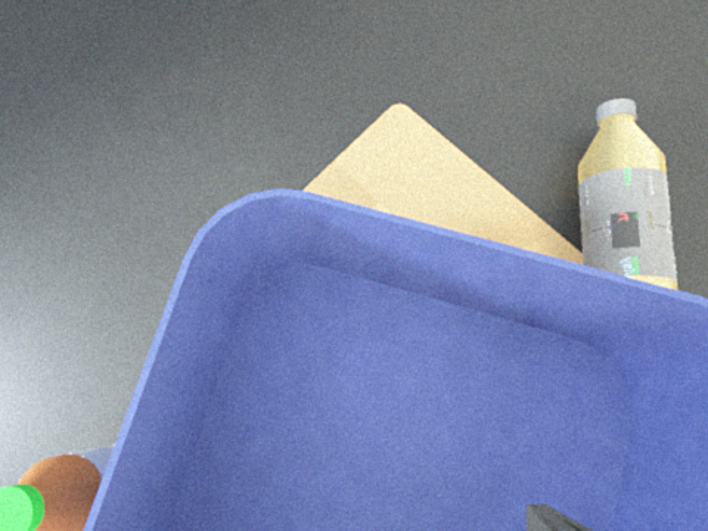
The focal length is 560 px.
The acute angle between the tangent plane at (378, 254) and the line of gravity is 0 deg.
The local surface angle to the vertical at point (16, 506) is 90 deg.
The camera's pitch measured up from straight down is 14 deg.
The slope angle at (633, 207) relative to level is 13 deg.
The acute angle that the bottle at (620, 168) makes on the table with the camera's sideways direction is 88 deg.
